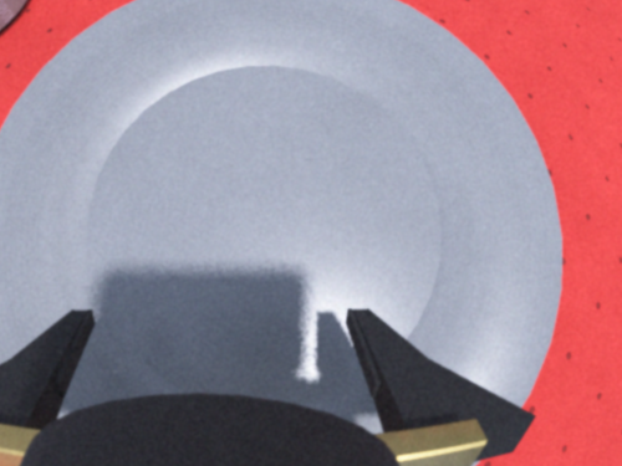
| farther target (point x=600, y=173, the plate seen at x=266, y=200) | Point x=600, y=173 |
| front-most of point x=268, y=32, point x=32, y=146 | Point x=32, y=146 |
| direct distance the plate seen at x=266, y=200–point x=268, y=32 | 2.9 inches |
| range point x=600, y=173 to point x=597, y=317 | 2.7 inches |
| depth of point x=341, y=356 | 5.4 inches |
| point x=248, y=300 distance from viewpoint | 5.5 inches |
| point x=418, y=177–point x=32, y=146 distance | 5.9 inches |
| real distance point x=248, y=300 to point x=341, y=356 | 1.4 inches |
